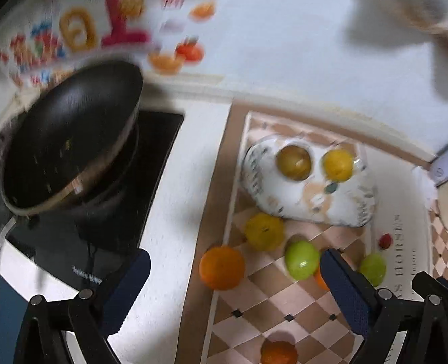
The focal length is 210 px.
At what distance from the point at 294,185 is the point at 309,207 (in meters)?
0.048

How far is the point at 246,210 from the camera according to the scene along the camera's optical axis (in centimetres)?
33.6

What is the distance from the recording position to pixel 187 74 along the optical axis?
410 millimetres

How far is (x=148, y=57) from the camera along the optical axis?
375 mm

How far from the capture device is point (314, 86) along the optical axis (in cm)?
37.4

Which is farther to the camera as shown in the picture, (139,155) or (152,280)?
(139,155)

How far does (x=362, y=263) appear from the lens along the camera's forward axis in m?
0.276

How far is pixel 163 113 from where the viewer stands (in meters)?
0.421

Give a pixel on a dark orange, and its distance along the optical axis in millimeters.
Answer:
(279, 357), 195 millimeters

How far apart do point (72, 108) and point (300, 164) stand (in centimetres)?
45.2

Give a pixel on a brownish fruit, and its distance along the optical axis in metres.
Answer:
[294,162], 0.316 metres

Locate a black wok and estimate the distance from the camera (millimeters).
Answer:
[71, 136], 319 millimeters

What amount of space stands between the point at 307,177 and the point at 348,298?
28.4 centimetres

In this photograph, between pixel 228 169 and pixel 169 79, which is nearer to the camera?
pixel 228 169

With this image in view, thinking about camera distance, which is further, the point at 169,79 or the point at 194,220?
the point at 169,79

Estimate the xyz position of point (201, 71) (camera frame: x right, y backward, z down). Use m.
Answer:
(-0.051, -0.399, -0.238)

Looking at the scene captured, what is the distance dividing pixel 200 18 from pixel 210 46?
0.065 metres

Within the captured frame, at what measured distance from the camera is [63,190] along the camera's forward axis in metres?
0.184

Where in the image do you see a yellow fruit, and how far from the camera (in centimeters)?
(264, 231), 26.7 centimeters

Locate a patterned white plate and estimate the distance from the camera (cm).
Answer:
[350, 203], 34.0 cm

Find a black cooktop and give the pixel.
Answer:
(152, 148)

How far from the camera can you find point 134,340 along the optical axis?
234 mm

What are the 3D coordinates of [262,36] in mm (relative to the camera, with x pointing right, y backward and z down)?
(65, -301, -263)
